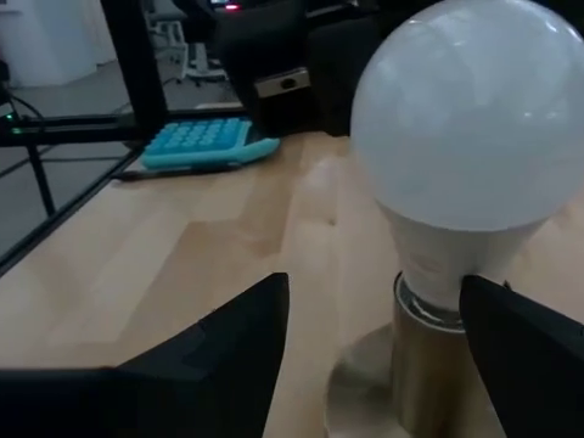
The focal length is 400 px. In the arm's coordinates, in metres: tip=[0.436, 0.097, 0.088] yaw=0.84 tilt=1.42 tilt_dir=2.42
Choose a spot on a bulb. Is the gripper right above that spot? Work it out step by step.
Bulb: pixel (479, 110)
Going straight down, the gripper lands at: (373, 287)
Offset right in the image ~ 0.022 m
Offset up in the image ~ -0.003 m
Image right, in the arm's axes = (cos(yaw), sin(yaw)) = (cos(0.84), sin(0.84)) = (0.667, 0.745)
Image up, in the arm's axes = (-sin(yaw), cos(yaw)) = (-0.745, 0.667)
Move = offset right * image right + offset up * image up = 0.022 * (0.667, 0.745) + (-0.003) * (-0.745, 0.667) = (0.017, 0.014) m
New position = tip + move = (0.436, 0.097) + (0.017, 0.014) = (0.453, 0.111) m
Length of the move = sqrt(0.017**2 + 0.014**2) = 0.022 m
Lined up (within 0.02 m)? 0.022 >= 0.02, so no
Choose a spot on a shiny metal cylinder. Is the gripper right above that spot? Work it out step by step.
Shiny metal cylinder: pixel (436, 415)
Going straight down, the gripper lands at: (373, 287)
Offset right in the image ~ 0.026 m
Offset up in the image ~ 0.016 m (measured parallel to the ground, though from here the point appears below the landing spot)
Image right, in the arm's axes = (cos(yaw), sin(yaw)) = (cos(0.84), sin(0.84)) = (0.667, 0.745)
Image up, in the arm's axes = (-sin(yaw), cos(yaw)) = (-0.745, 0.667)
Move = offset right * image right + offset up * image up = 0.026 * (0.667, 0.745) + 0.016 * (-0.745, 0.667) = (0.005, 0.030) m
New position = tip + move = (0.436, 0.097) + (0.005, 0.030) = (0.441, 0.127) m
Length of the move = sqrt(0.005**2 + 0.030**2) = 0.030 m
Lined up (within 0.02 m)? 0.030 >= 0.02, so no
